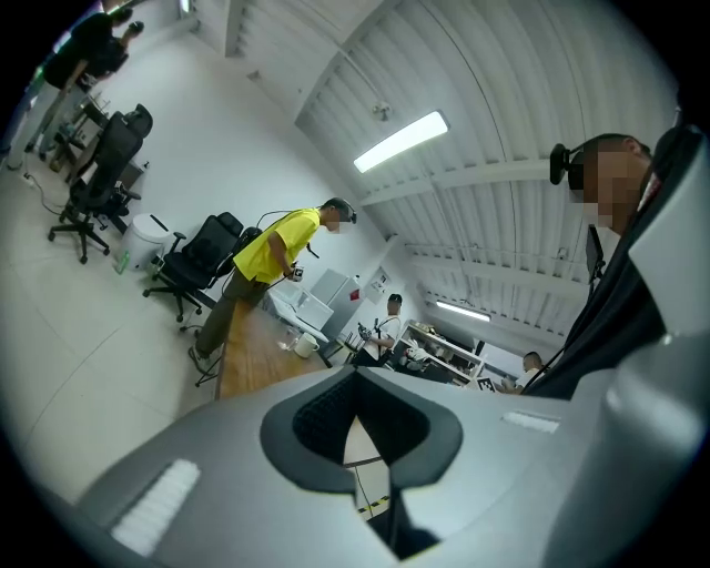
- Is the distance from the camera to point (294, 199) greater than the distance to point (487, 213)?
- yes
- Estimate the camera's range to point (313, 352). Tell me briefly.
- The camera is 100 cm from point (313, 352).
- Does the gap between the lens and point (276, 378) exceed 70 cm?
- no
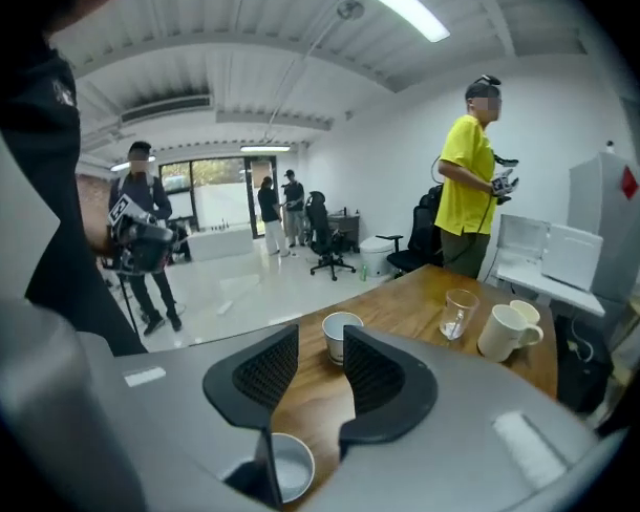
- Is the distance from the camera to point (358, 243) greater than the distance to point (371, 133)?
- yes
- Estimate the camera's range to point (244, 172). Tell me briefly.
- The camera is 411 cm from point (244, 172).
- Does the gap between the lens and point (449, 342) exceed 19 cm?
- yes
